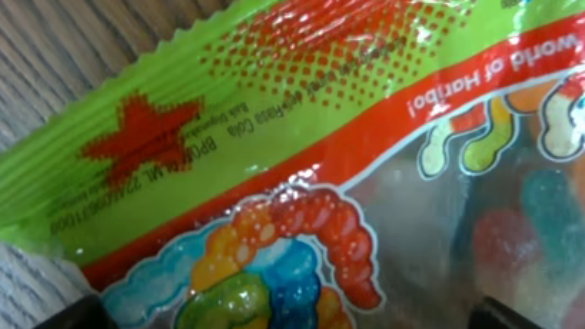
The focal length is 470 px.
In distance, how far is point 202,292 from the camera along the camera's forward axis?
0.297 feet

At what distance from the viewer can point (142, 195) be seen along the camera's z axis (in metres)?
0.088

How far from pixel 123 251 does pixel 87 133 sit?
0.023 meters

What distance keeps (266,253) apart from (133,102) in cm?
3.9

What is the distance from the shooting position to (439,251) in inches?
3.78

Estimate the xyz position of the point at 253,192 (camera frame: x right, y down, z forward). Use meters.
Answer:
(-0.008, 0.005, 0.091)

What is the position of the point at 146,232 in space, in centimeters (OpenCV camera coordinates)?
(-2.8, 1.3, 8.9)

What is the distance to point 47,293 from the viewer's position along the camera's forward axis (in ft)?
0.310

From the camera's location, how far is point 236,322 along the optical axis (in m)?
0.091

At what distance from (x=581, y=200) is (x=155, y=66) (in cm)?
9.1

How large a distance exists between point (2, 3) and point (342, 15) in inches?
2.47

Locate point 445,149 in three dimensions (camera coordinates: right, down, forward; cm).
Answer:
(3.1, -0.3, 9.4)

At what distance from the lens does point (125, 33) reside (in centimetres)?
8.7

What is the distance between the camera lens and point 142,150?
88 millimetres

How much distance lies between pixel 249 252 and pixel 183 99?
0.105 ft

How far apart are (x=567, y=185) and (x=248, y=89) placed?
69 millimetres

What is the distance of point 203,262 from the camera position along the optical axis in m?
0.090

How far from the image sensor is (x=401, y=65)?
0.298 feet
